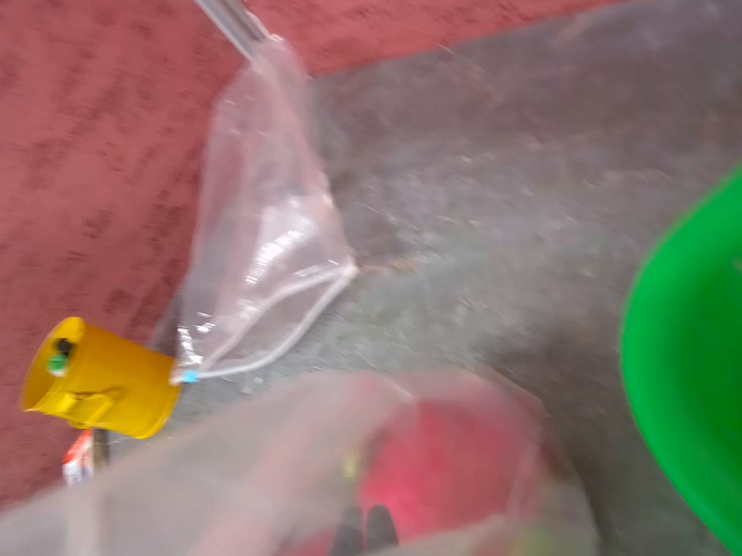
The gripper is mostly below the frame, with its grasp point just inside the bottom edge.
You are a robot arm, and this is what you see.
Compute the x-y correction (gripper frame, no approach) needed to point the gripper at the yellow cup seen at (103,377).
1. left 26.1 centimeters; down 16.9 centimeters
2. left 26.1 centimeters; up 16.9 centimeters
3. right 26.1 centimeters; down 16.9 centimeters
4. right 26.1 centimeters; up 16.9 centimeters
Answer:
1.
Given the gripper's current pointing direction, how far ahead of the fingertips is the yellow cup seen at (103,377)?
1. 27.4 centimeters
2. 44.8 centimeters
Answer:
1.
